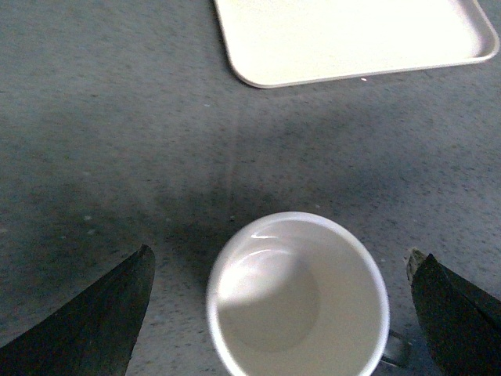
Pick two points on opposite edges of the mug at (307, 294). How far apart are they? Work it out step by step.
Physical span ≈ 9.7 cm
Edge pixels: (207, 294), (387, 294)
Span in pixels = 387 − 207 = 180 px
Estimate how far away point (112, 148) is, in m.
0.26
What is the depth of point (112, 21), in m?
0.31
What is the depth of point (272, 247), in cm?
22.9
